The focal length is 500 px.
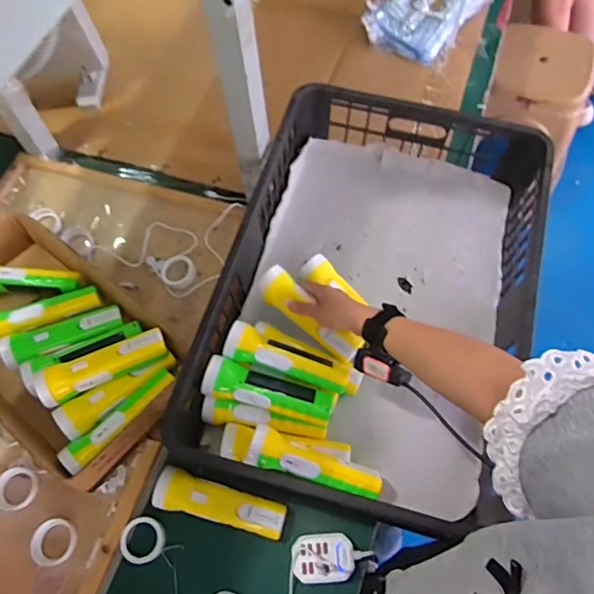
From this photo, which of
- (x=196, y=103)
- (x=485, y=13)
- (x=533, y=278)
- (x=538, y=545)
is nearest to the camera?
(x=538, y=545)

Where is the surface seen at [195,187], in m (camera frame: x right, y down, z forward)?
(-0.184, -0.198, 0.899)

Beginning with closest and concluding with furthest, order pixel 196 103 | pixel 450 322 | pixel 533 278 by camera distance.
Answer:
pixel 533 278, pixel 450 322, pixel 196 103

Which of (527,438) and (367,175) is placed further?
(367,175)

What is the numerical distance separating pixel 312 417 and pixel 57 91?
811 mm

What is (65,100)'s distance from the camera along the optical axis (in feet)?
3.24

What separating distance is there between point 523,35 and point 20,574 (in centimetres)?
167.1

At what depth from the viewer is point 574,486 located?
28.7 centimetres

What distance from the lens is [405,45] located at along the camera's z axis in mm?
1015

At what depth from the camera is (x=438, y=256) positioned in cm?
81.2

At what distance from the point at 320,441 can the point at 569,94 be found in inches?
55.40

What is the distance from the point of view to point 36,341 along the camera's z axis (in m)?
0.72

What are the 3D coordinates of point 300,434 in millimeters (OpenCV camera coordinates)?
(4, 183, 663)

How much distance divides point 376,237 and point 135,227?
412 mm

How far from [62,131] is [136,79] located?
0.19m

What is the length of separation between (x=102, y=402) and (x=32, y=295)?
25.2 cm

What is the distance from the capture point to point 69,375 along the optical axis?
657 mm

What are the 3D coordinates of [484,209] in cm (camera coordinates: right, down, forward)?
(32.5, -15.2, 86.3)

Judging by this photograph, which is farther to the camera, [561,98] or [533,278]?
[561,98]

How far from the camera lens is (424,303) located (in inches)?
30.66

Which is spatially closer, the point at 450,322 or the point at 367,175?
the point at 450,322

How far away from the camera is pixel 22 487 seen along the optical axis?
26.99 inches

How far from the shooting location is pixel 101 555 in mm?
633
